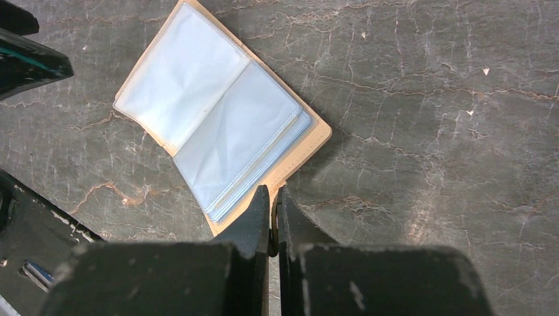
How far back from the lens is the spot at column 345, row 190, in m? 0.182 m
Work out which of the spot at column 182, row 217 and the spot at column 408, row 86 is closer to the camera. the spot at column 408, row 86
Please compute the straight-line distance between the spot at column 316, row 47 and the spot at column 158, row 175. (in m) 0.162 m
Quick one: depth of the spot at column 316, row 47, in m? 0.193 m
